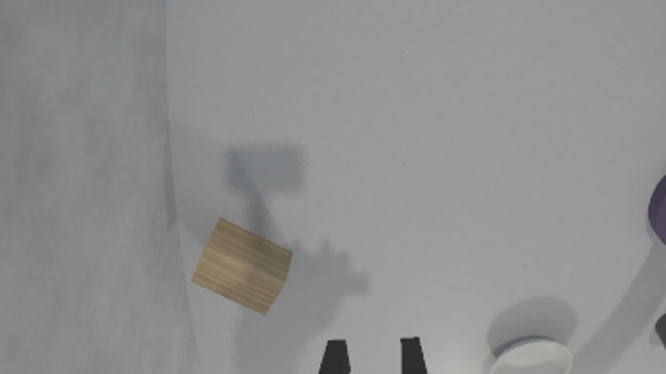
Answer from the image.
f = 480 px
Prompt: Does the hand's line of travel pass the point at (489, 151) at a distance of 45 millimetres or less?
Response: Nope

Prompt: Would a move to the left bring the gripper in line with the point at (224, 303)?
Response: Yep

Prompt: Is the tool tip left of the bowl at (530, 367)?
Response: Yep

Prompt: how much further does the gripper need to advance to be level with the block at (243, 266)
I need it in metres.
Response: 0.20 metres

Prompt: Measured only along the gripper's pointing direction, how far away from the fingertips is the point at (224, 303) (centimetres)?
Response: 24 centimetres

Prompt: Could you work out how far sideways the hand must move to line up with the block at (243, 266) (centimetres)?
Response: 11 centimetres left

